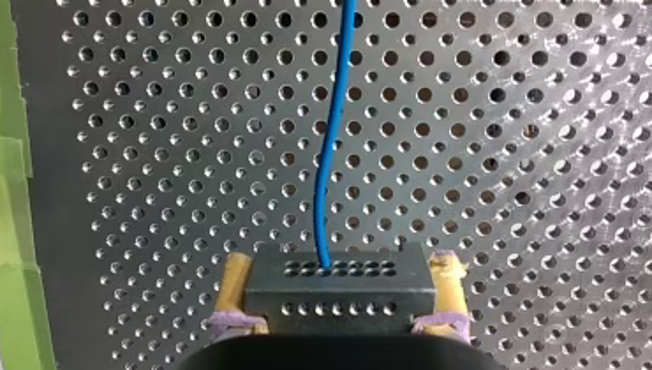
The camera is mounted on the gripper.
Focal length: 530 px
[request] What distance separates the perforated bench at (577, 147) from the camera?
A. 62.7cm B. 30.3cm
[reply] B. 30.3cm
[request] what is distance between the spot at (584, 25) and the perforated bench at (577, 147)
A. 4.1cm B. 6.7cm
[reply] B. 6.7cm
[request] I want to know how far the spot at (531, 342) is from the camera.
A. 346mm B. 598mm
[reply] A. 346mm
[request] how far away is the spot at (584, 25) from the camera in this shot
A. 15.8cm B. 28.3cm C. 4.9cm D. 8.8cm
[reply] B. 28.3cm
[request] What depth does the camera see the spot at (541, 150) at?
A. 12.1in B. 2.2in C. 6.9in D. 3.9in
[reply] A. 12.1in
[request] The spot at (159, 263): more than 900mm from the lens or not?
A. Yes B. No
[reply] B. No
